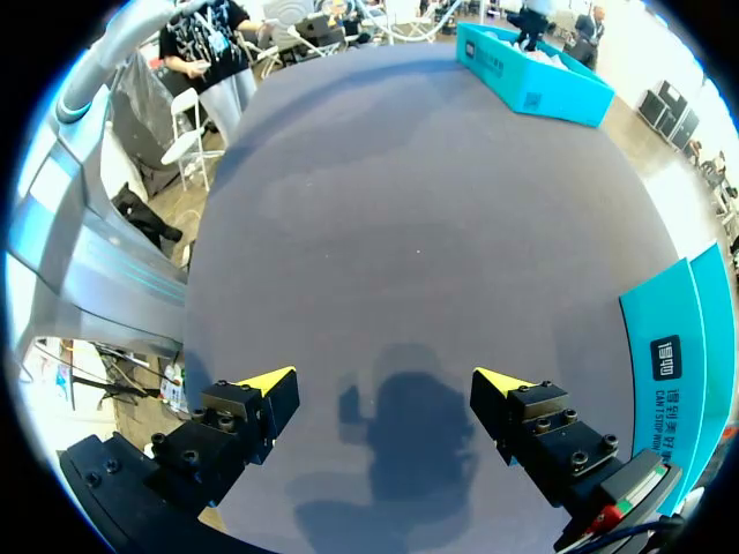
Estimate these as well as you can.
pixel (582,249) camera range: 25.7 cm
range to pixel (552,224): 27.4 cm
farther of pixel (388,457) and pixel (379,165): pixel (379,165)
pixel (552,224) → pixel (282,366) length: 39.3 cm
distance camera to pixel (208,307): 28.2 cm
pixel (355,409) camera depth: 22.7 cm
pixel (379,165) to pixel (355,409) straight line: 32.2 cm
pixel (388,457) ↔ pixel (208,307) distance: 30.7 cm
